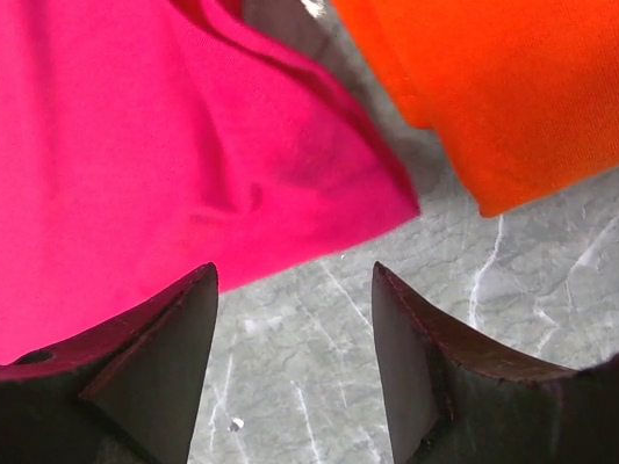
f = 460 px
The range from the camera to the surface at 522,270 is 0.174 m.
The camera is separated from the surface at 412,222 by 0.178 m.
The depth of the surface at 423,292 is 0.192 m.
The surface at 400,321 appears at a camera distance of 0.103 m.
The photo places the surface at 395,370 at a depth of 0.109 m.
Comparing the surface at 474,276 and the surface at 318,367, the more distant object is the surface at 318,367.
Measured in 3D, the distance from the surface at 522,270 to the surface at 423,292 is 0.039 m.
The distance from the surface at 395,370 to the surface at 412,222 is 0.081 m.
